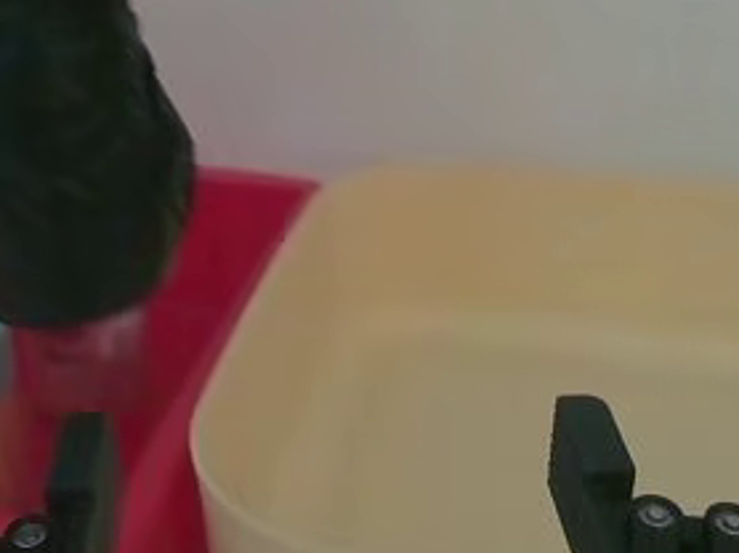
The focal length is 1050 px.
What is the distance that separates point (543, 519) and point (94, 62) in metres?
0.214

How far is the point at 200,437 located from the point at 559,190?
0.632 ft

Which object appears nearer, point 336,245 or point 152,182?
point 152,182

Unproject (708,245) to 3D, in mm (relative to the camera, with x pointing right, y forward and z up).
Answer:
(129, 414, 12)

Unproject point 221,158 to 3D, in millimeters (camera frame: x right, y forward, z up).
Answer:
(-75, 522, 60)

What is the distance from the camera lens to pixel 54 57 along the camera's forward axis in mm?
214

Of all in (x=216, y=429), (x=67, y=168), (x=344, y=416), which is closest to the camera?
(x=67, y=168)

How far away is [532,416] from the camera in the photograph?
39.0 cm

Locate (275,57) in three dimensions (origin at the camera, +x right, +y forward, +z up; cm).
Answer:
(-4.4, 48.3, 10.3)

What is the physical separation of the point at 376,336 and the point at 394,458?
0.067m

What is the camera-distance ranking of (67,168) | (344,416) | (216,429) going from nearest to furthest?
(67,168) → (216,429) → (344,416)

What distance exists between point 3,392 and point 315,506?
0.108 meters

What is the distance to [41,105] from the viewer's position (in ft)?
0.719

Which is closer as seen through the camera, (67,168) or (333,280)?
(67,168)

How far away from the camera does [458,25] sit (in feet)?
1.505

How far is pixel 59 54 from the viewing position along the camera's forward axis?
0.703ft

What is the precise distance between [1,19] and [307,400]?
0.690 feet

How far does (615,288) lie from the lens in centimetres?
42.7

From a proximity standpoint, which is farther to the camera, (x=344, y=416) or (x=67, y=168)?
(x=344, y=416)

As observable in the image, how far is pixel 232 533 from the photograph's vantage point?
0.250 meters

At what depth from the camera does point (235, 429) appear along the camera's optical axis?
322mm

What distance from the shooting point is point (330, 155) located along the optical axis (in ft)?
1.652

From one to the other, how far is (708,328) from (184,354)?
0.206m
